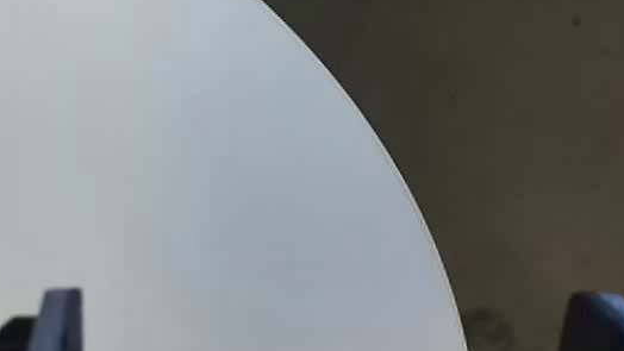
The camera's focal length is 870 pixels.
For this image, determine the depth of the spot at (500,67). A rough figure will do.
Along the camera's viewing axis, the spot at (500,67) is 120 cm out.
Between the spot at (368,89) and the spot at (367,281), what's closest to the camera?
In the comparison between the spot at (368,89) and the spot at (367,281), the closer to the camera is the spot at (367,281).
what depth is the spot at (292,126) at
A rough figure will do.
The spot at (292,126) lies at roughly 50 cm from the camera.
